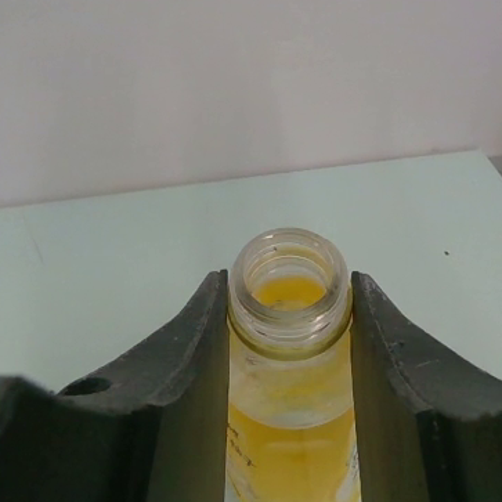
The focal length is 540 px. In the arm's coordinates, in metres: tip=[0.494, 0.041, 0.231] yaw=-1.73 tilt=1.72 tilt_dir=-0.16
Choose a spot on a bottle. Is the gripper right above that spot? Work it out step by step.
Bottle: at (293, 465)
Going straight down, the gripper lands at: (293, 287)
Gap right in the picture ≈ 0.001 m
Gap up in the picture ≈ -0.025 m
Picture right, in the arm's axes = (cos(yaw), sin(yaw)) = (cos(-1.73), sin(-1.73)) = (-0.159, -0.987)
Picture up, in the arm's axes = (-sin(yaw), cos(yaw)) = (0.987, -0.159)
Move = gap right * picture right + gap up * picture up = 0.001 * (-0.159, -0.987) + (-0.025) * (0.987, -0.159) = (-0.025, 0.003) m
New position = tip + move = (0.494, 0.041) + (-0.025, 0.003) = (0.469, 0.044) m
Distance to move = sqrt((-0.025)^2 + 0.003^2) = 0.025 m
Lined up (within 0.02 m)? 0.025 >= 0.02, so no
